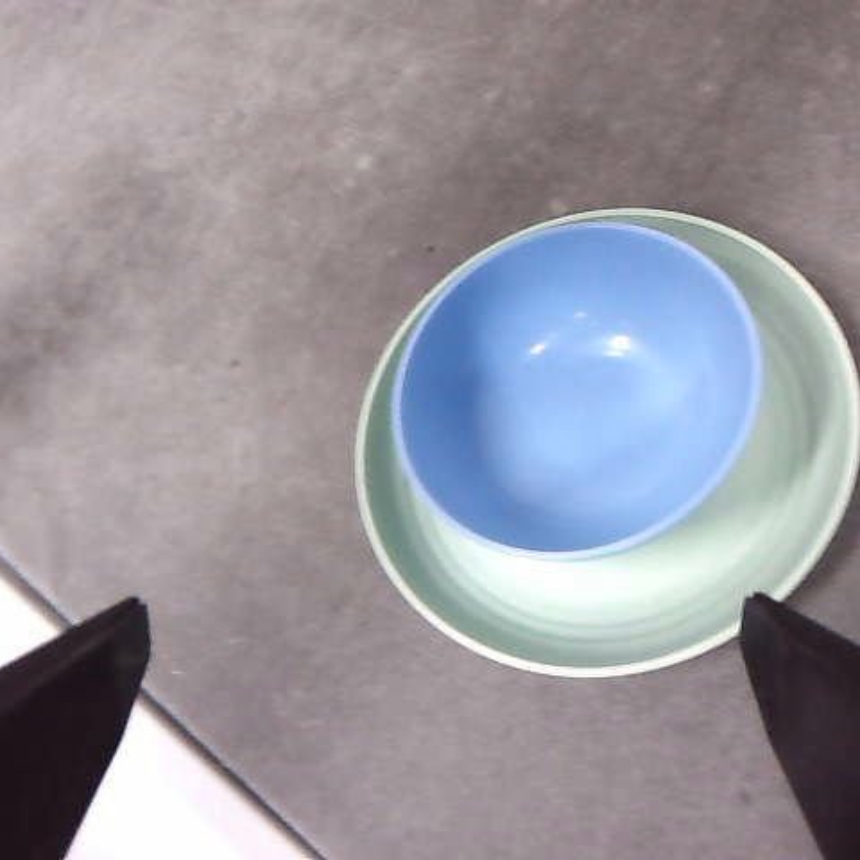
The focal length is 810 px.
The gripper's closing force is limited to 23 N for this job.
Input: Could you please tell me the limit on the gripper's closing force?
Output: 23 N
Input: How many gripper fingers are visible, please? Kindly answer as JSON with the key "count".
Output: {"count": 2}
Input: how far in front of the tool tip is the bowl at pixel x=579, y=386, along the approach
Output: 231 millimeters ahead.
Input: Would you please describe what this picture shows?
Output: A blue bowl sits inside a wider pale green dish on a grey surface, with two dark gripper fingers reaching in from the lower corners.
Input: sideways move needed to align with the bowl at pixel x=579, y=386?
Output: 59 millimeters to the right or so.
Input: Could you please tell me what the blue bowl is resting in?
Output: A pale green dish
